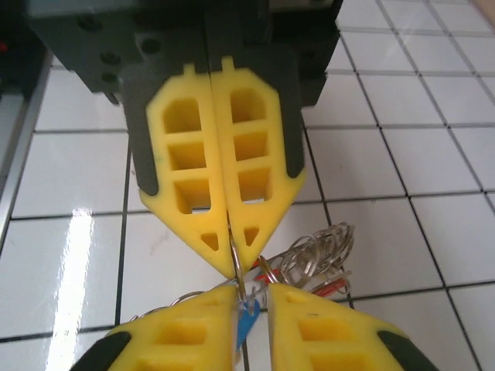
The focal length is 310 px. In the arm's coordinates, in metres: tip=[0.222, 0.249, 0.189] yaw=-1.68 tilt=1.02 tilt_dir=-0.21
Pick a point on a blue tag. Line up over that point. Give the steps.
Blue tag: pixel (246, 327)
Where the gripper would land: (217, 346)
Gap right in the image ≈ 0.024 m
Gap up in the image ≈ 0.014 m
Image right, in the arm's axes = (cos(yaw), sin(yaw)) = (cos(-1.68), sin(-1.68)) = (-0.109, -0.994)
Image up, in the arm's axes = (-sin(yaw), cos(yaw)) = (0.994, -0.109)
Move = gap right × image right + gap up × image up = 0.024 × (-0.109, -0.994) + 0.014 × (0.994, -0.109) = (0.011, -0.025) m
Target = tip + move = (0.222, 0.249) + (0.011, -0.025) = (0.233, 0.224) m
Distance to move = √(0.011² + (-0.025)²) = 0.027 m
Lined up already (within 0.02 m)? 0.027 ≥ 0.02, so no
